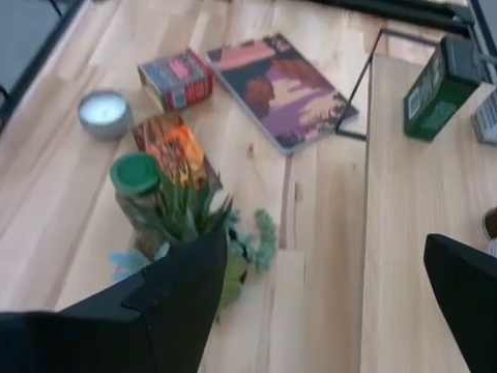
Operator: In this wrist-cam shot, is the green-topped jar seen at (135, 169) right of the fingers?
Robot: No.
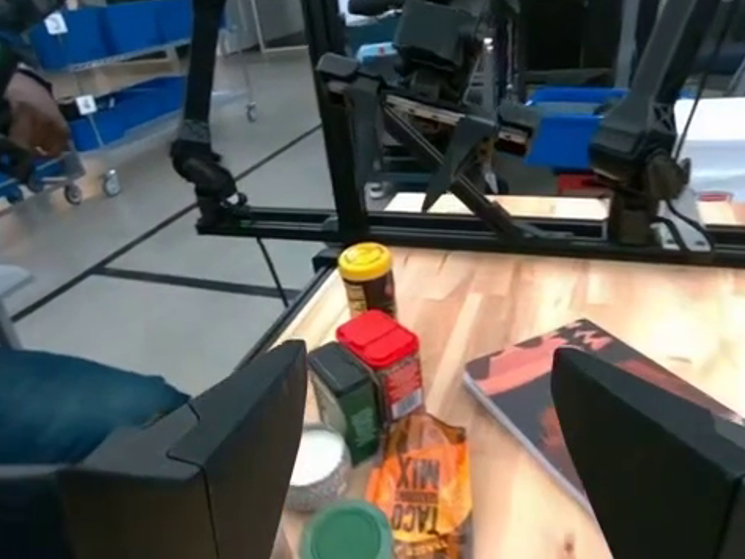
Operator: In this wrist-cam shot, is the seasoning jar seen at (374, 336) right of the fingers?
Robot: No.
